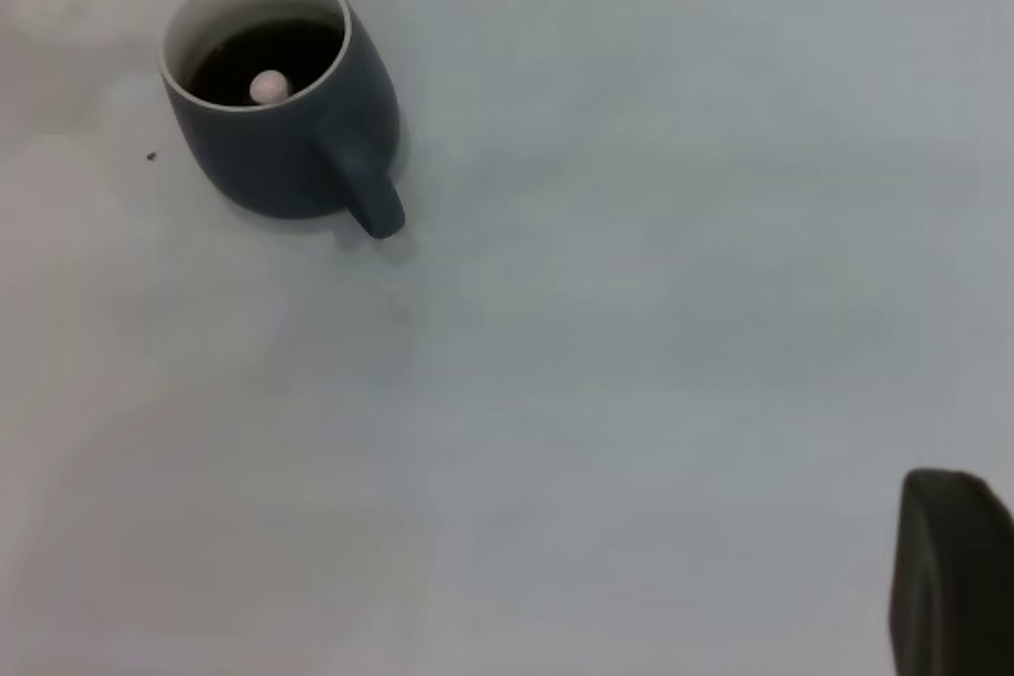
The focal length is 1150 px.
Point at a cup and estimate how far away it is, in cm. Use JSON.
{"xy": [299, 158], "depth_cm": 51.1}
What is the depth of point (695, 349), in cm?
51.2
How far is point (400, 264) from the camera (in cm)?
53.1
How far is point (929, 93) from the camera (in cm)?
58.4
